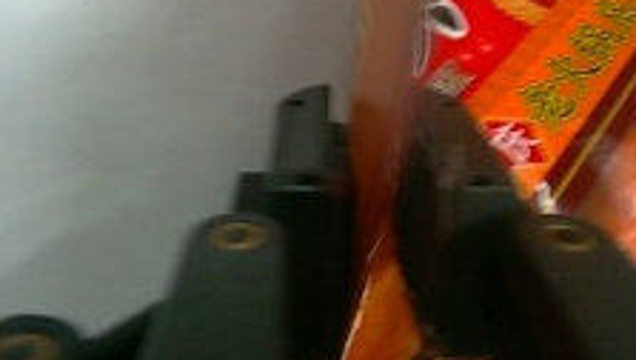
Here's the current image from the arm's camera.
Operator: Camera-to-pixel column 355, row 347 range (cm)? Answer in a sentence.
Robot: I'd estimate 8.1 cm.
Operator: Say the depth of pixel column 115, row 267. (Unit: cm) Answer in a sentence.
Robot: It's about 9.8 cm away.
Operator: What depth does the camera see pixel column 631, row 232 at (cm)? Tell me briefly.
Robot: Maybe 9.7 cm.
